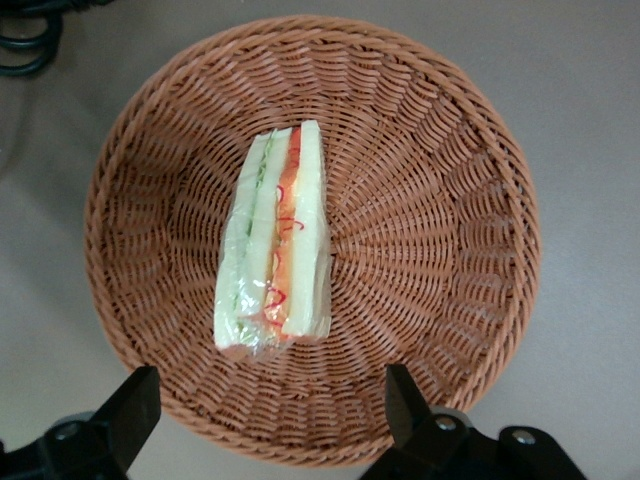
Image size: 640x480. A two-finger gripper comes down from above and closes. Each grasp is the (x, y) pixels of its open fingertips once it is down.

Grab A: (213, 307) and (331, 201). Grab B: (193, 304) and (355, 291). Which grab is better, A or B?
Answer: B

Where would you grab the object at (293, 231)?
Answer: [[191, 260], [352, 252]]

